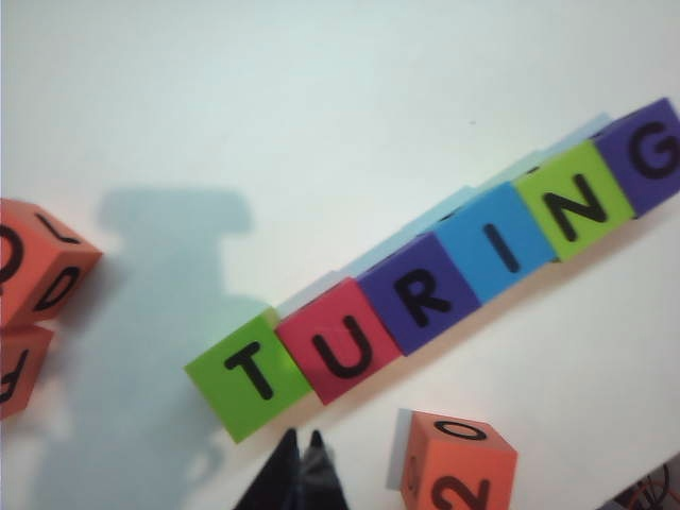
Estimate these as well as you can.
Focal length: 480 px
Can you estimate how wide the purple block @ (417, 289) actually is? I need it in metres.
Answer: 0.048 metres.
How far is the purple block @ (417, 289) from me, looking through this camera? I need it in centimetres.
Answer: 26.1 centimetres.
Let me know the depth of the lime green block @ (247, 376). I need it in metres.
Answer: 0.257 metres.
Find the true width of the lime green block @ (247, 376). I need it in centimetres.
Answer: 4.8 centimetres.
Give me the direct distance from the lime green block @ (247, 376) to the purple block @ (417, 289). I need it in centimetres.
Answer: 10.2 centimetres.
